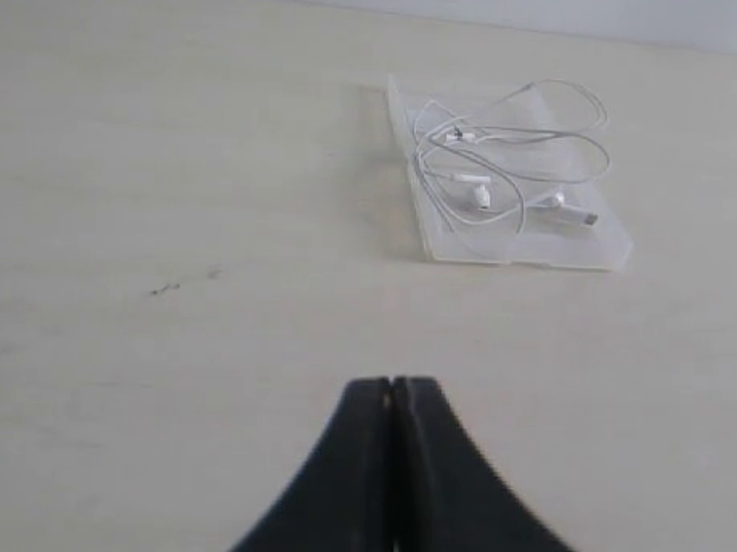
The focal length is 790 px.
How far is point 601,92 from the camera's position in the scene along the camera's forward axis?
24.07 inches

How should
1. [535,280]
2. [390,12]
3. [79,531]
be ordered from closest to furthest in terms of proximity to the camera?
[79,531] → [535,280] → [390,12]

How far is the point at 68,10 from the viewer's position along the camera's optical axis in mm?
566

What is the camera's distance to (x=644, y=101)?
1.999 feet

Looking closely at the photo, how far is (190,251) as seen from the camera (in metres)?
0.39

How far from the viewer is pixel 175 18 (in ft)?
1.92

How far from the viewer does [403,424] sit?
10.0cm

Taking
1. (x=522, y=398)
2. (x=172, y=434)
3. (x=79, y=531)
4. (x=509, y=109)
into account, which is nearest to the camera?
(x=79, y=531)

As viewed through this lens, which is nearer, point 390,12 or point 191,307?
point 191,307

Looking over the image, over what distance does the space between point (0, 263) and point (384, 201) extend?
0.654 ft

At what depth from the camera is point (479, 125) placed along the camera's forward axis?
0.54 m

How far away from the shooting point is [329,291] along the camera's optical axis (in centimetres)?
38.5

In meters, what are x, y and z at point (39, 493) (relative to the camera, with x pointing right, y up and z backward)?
(-0.114, -0.075, -0.284)

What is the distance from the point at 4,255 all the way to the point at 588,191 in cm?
33.3

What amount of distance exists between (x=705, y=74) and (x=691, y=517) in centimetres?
47.1

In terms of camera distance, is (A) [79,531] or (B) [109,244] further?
(B) [109,244]

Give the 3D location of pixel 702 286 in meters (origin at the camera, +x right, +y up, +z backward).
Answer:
(0.185, -0.006, -0.438)

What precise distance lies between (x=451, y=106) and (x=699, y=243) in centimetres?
18.9

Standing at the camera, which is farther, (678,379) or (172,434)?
(678,379)

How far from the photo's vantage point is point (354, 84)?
553 mm

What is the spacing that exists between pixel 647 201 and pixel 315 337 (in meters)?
0.26

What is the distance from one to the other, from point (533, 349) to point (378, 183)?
0.470ft

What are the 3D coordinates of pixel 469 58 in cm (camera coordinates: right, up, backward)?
(8.0, 17.3, -61.8)
